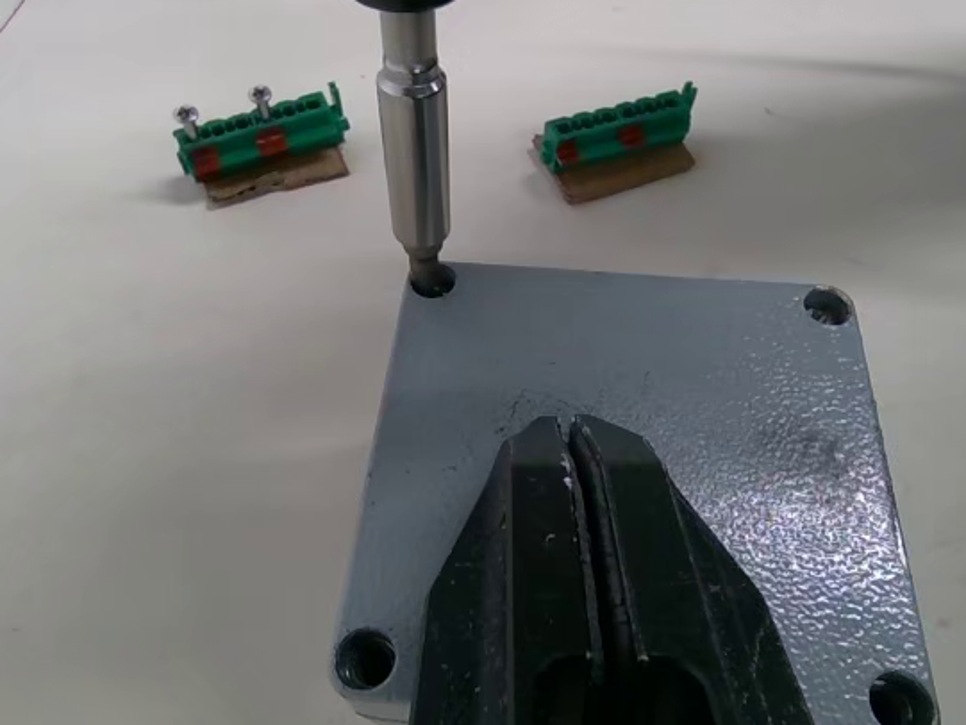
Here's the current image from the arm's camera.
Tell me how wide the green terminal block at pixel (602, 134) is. 0.013 metres
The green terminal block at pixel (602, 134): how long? 0.047 metres
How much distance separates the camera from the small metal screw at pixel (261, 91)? 0.197 metres
